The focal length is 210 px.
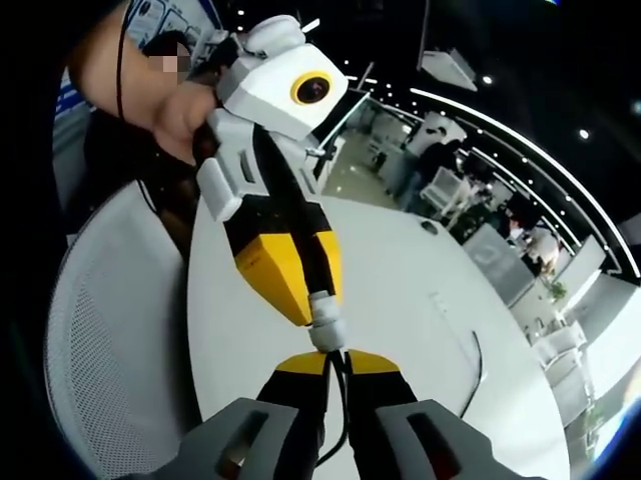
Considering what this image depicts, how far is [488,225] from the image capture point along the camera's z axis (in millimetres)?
926

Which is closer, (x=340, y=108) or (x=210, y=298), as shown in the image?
(x=210, y=298)

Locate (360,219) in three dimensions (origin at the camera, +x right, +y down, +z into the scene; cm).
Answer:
(9.8, -9.9, 70.3)

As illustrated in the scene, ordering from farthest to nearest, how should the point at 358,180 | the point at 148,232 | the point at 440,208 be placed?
1. the point at 358,180
2. the point at 440,208
3. the point at 148,232

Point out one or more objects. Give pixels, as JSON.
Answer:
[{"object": "thin black cable", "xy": [341, 395]}]

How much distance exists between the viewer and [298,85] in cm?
11.3

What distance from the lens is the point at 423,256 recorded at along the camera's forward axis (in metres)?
0.707

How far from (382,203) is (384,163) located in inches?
50.17

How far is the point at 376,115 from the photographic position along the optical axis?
4200 millimetres

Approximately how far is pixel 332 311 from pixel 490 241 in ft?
3.841

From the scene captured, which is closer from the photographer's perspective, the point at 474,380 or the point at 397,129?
the point at 474,380

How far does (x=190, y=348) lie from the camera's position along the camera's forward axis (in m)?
0.221

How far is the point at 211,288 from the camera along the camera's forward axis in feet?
1.007

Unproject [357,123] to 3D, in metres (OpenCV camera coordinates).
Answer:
(0.625, -2.987, 4.385)

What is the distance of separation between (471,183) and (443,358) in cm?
339.8

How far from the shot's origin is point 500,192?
253.7 cm

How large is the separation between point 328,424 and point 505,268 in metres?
1.092

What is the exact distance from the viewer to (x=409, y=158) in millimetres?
3147
